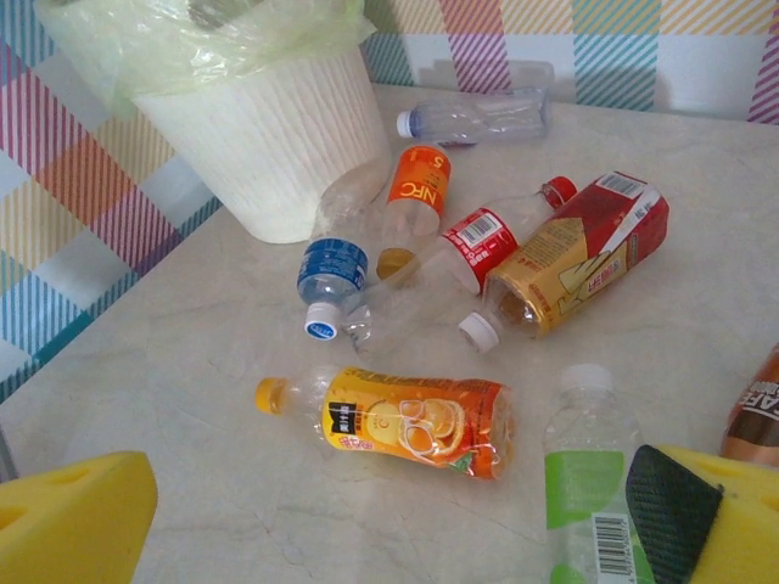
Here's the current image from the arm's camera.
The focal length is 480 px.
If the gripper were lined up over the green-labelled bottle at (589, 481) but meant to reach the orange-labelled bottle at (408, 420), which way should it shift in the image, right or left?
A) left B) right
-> A) left
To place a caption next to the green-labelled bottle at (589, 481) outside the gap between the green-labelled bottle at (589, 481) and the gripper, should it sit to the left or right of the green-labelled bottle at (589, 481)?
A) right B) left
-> A) right
